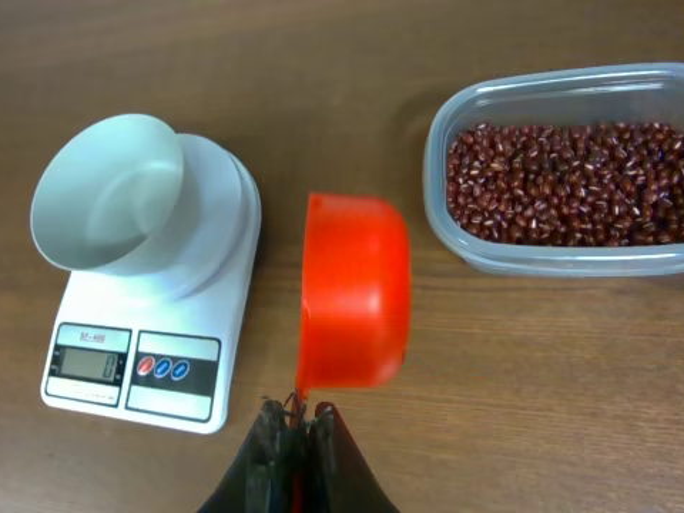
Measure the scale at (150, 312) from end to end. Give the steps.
Physical size ≈ 21.0 cm
Edges: (110, 416), (162, 122)
Apparent size = √((162 - 110)² + (416 - 122)²) = 299 px
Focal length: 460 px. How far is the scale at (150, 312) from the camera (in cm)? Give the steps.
Distance = focal length · physical size / apparent size = 460 · 21.0 / 299 = 32.3 cm
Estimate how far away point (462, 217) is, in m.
0.265
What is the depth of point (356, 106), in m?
0.388
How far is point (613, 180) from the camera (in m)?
0.261
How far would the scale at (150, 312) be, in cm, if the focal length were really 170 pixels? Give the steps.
Distance = focal length · physical size / apparent size = 170 · 21.0 / 299 = 11.9 cm
